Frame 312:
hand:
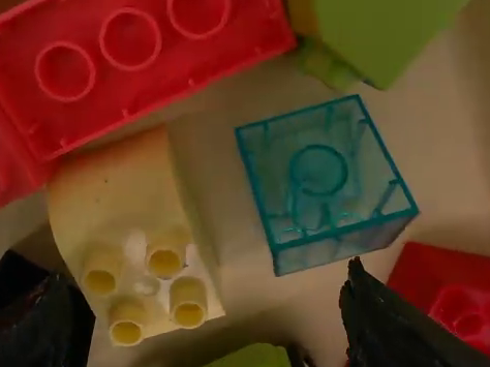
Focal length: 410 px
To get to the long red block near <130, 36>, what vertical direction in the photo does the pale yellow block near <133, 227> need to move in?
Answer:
up
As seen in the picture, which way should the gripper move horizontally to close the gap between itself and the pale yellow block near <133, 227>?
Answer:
left
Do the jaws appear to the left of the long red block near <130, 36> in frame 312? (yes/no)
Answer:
no
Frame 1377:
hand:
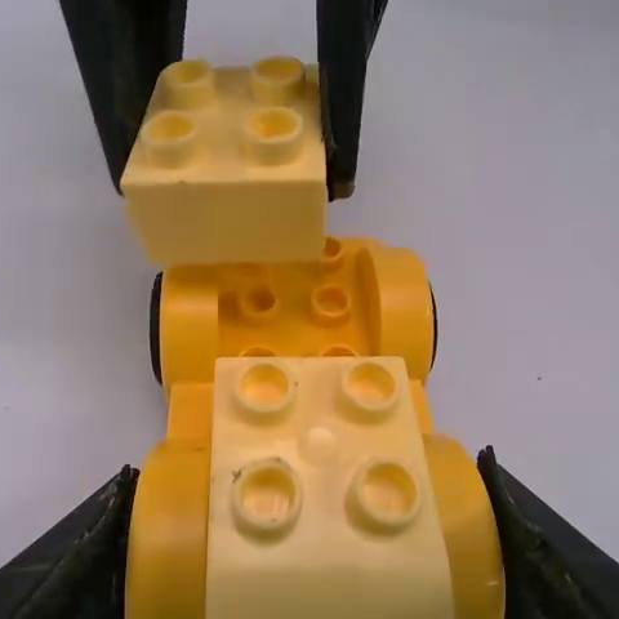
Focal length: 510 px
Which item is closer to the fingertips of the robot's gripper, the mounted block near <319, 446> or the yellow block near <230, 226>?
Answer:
the mounted block
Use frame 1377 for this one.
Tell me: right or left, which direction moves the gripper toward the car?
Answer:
left
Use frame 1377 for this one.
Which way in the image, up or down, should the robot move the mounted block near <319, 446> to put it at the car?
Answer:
up
